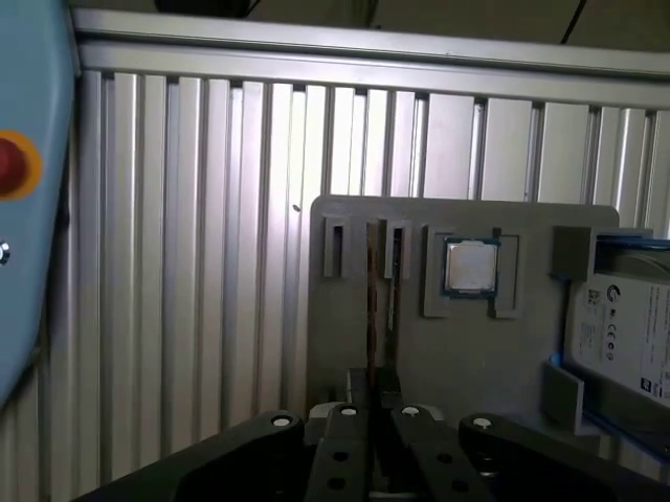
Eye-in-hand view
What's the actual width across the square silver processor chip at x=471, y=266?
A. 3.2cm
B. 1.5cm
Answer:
A
